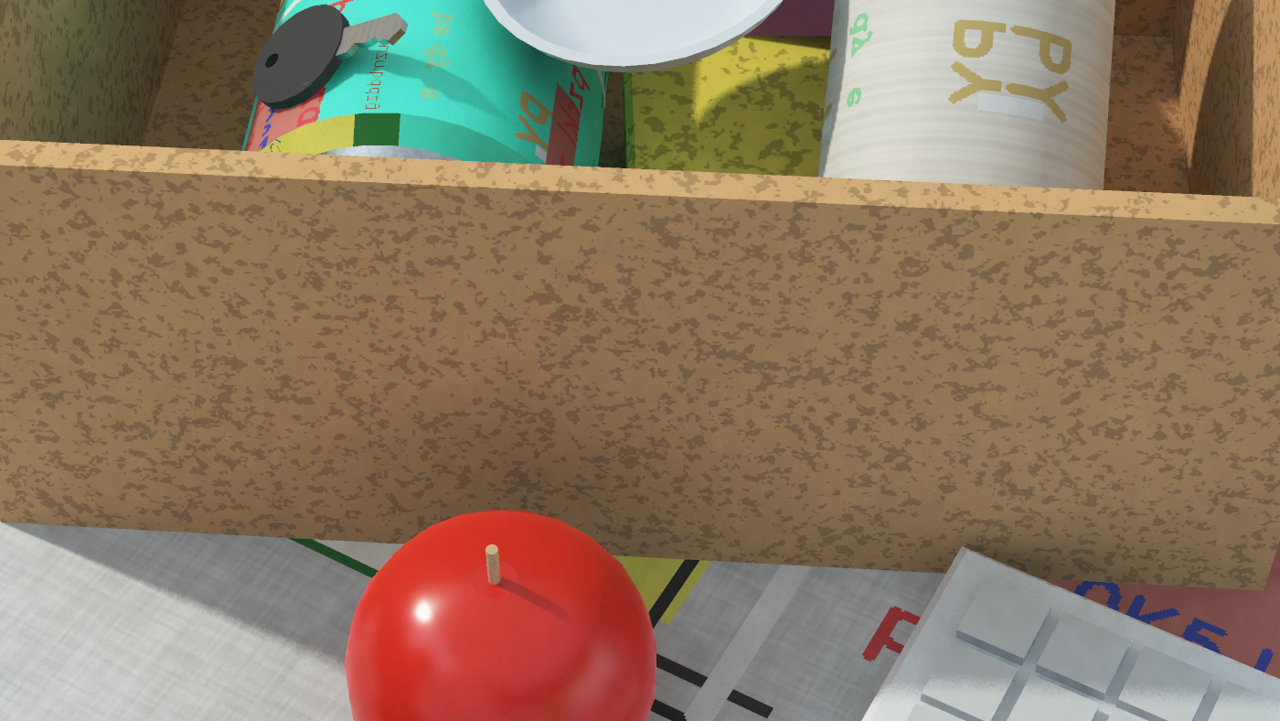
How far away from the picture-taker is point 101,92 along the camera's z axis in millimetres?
609

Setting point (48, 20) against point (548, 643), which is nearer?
point (548, 643)

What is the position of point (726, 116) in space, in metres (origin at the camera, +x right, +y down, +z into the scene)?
(0.022, -0.061, 0.597)

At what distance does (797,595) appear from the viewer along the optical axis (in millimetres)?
553

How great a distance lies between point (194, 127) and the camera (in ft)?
2.152

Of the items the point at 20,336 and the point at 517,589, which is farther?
the point at 20,336

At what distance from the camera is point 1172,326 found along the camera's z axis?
1.602 ft

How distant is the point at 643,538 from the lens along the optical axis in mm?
555

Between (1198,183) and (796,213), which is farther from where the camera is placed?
(1198,183)

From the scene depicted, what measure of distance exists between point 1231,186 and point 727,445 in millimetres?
148

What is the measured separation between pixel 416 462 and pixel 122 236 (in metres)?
0.089

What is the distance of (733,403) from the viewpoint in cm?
51.7

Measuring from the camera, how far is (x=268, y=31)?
0.683m

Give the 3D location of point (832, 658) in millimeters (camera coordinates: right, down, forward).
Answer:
(44, 68, 542)

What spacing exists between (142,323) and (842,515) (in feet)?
0.535

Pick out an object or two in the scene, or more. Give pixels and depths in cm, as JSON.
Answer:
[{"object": "key", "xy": [314, 52], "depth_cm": 54.6}]

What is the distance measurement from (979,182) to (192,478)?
7.60 inches

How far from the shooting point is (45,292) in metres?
0.506
